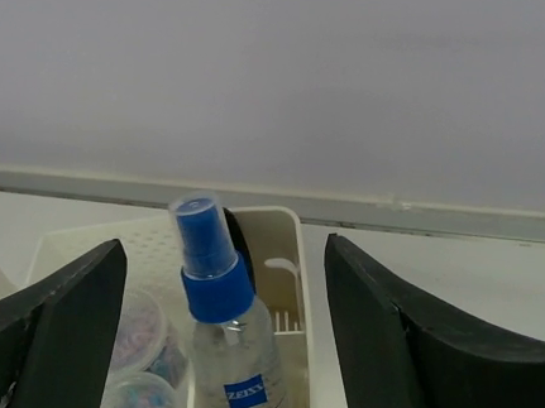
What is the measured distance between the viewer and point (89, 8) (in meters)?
0.346

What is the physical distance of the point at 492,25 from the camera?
0.951 ft

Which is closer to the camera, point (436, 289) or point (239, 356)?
point (239, 356)

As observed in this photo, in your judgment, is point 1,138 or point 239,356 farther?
point 1,138

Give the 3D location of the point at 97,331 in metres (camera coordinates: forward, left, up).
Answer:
(0.121, 0.043, -0.031)

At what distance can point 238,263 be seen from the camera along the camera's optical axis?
0.156 meters

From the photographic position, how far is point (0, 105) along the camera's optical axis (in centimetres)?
45.7

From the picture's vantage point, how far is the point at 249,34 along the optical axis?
33.3 cm

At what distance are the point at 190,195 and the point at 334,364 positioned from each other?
21.1 cm

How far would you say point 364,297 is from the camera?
0.105 m

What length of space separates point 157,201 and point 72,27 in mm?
170

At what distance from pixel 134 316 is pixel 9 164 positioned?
0.315 metres

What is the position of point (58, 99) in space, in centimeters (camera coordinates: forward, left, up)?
(43.0, 19.0, 9.3)

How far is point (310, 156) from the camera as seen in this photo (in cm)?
40.8

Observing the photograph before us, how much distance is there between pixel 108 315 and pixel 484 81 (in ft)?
0.917

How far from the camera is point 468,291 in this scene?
1.109 ft

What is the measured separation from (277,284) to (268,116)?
0.157 m

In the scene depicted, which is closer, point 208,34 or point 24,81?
point 208,34

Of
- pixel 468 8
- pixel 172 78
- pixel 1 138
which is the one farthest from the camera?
pixel 1 138

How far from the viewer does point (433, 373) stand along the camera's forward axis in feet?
0.227

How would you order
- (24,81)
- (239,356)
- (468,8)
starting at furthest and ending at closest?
(24,81) > (468,8) > (239,356)

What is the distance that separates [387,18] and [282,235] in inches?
6.06

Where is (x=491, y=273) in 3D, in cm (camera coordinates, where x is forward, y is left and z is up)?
(34.4, -14.6, -4.6)
